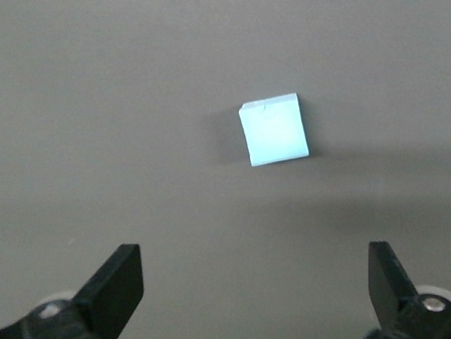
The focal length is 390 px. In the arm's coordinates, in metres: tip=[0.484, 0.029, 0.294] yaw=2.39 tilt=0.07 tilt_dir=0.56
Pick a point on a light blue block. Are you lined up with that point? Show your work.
Light blue block: pixel (272, 124)
Spot straight below the gripper: (275, 144)
Error right in the picture ≈ -0.004 m
Error up in the picture ≈ 0.021 m
Picture right, in the arm's axes = (cos(yaw), sin(yaw)) = (cos(2.39), sin(2.39)) = (-0.731, 0.683)
Picture up, in the arm's axes = (-sin(yaw), cos(yaw)) = (-0.683, -0.731)
Move = error right × picture right + error up × picture up = -0.004 × (-0.731, 0.683) + 0.021 × (-0.683, -0.731) = (-0.011, -0.018) m
Goal = tip + move = (0.484, 0.029) + (-0.011, -0.018) = (0.473, 0.011) m
Length of the move = √((-0.011)² + (-0.018)²) = 0.021 m
Lined up (within 0.02 m)? 0.021 ≥ 0.02, so no
